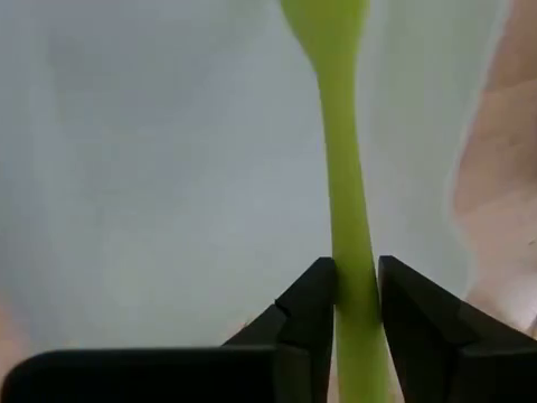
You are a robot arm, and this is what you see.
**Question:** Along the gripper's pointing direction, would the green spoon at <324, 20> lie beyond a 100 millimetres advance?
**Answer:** No.

